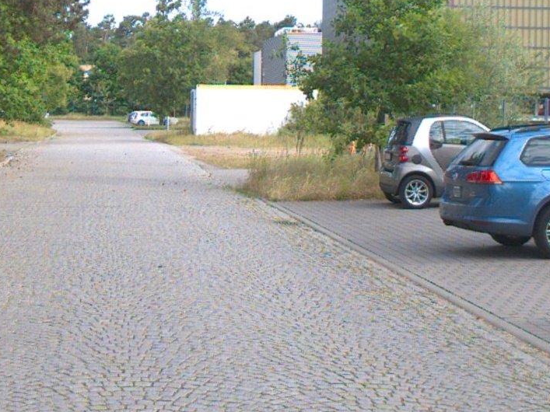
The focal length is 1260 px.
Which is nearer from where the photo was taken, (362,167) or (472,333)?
(472,333)

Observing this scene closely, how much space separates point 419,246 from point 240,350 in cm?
816

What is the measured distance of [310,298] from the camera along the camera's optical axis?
1092 cm

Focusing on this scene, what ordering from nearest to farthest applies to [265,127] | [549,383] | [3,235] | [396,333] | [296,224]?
[549,383]
[396,333]
[3,235]
[296,224]
[265,127]

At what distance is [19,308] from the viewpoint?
9.73m

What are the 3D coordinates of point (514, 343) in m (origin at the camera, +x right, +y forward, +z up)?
(1.76, 9.61, -0.96)

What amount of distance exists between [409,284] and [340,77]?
13226 mm

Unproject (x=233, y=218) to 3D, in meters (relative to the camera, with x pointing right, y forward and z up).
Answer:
(-0.63, 19.08, -0.18)

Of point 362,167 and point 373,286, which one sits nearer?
point 373,286

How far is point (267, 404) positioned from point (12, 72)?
6102 centimetres

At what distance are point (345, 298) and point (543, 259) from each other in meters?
4.39

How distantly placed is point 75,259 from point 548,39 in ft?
230

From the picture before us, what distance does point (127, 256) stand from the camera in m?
13.4

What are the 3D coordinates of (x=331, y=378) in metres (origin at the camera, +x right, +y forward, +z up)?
(0.33, 7.62, -0.97)

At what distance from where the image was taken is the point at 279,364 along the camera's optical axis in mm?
7847

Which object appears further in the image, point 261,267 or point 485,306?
point 261,267

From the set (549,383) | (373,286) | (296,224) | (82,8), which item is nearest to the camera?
(549,383)

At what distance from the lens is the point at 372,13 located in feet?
85.5

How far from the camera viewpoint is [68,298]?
33.3 feet

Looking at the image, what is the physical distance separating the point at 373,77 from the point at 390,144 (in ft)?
10.5

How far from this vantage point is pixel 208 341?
8.47m

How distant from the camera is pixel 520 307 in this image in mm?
11260

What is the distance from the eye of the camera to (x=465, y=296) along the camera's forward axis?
11.9 metres
